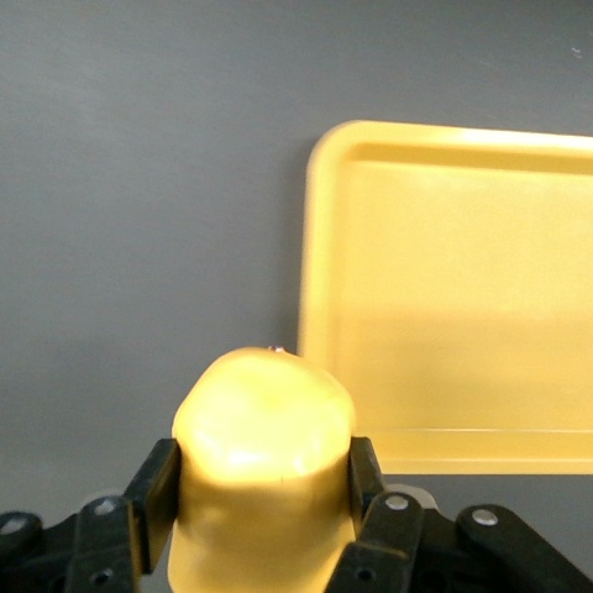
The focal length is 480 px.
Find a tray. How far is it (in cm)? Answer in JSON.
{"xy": [493, 303], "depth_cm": 38.4}
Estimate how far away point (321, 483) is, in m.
0.140
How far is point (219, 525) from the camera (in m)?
0.140
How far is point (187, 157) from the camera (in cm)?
34.7
